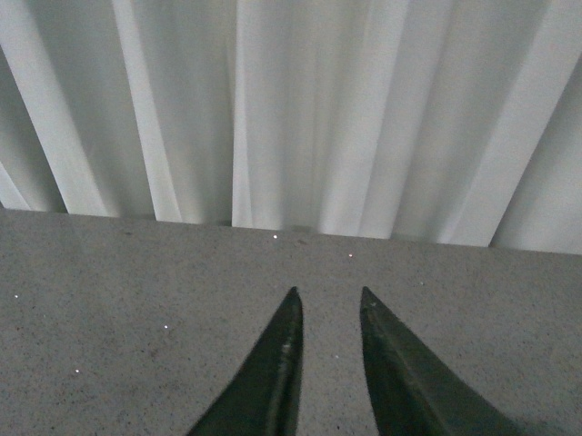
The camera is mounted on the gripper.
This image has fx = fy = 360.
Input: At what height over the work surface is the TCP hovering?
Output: I'd estimate 286 millimetres.
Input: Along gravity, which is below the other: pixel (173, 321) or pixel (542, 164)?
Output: Pixel (173, 321) is lower.
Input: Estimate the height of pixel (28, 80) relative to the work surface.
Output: It's 234 millimetres up.
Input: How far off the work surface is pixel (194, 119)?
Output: It's 186 millimetres up.
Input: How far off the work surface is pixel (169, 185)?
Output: It's 85 millimetres up.
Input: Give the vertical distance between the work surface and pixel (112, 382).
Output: Its height is 0 millimetres.
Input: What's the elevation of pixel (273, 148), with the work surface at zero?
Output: It's 158 millimetres up.
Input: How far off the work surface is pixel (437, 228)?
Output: It's 25 millimetres up.
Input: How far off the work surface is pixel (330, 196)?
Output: It's 80 millimetres up.
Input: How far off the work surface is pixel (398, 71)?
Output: Its height is 273 millimetres.
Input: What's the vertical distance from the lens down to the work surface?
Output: It's 360 millimetres up.
